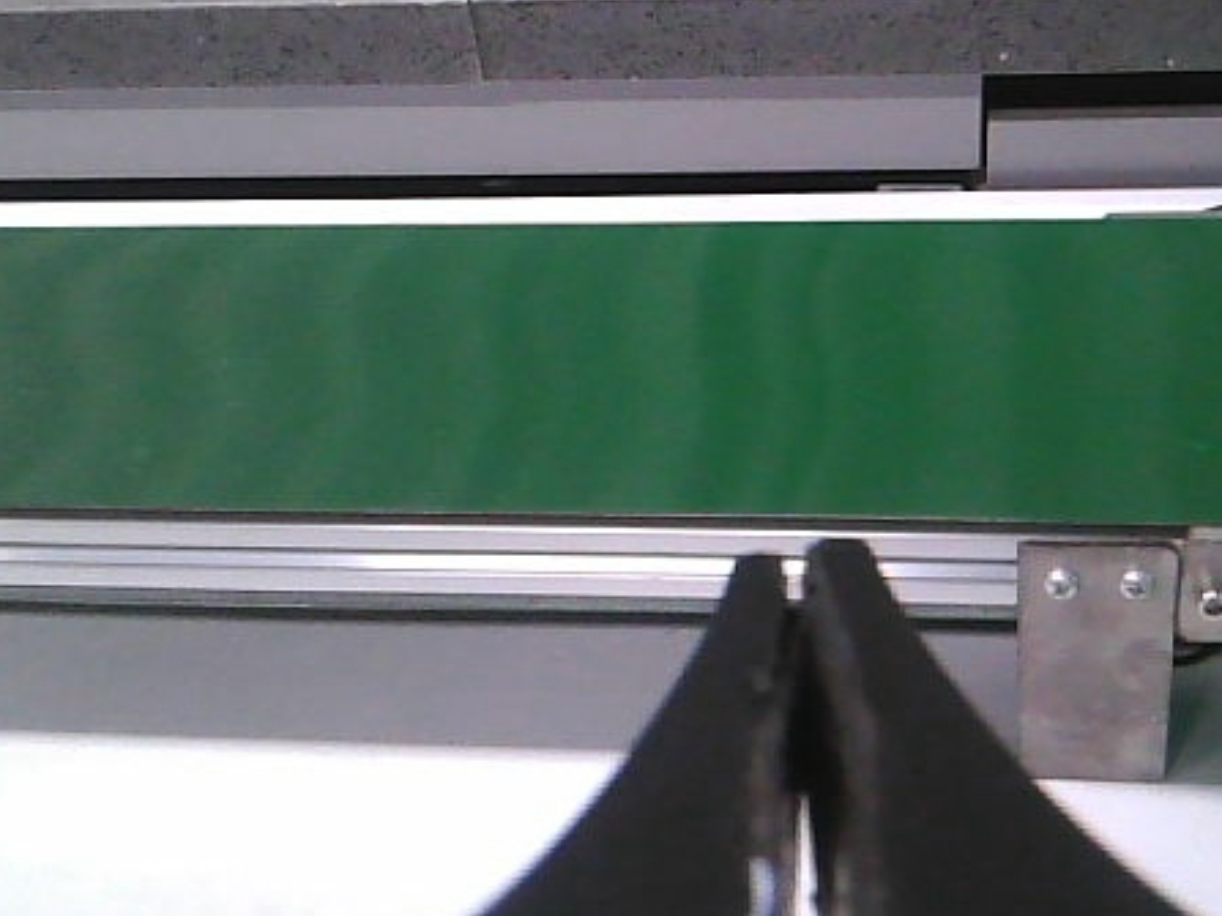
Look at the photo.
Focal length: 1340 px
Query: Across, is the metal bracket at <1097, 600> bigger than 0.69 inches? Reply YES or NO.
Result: YES.
